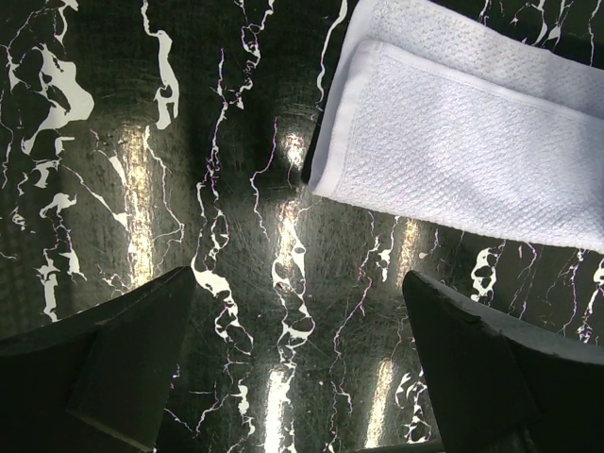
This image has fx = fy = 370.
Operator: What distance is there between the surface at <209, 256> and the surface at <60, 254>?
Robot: about 3.5 inches
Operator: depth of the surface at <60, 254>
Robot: about 8.9 inches
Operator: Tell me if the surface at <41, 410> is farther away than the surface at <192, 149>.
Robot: no
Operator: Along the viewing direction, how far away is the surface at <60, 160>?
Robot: about 8.2 inches
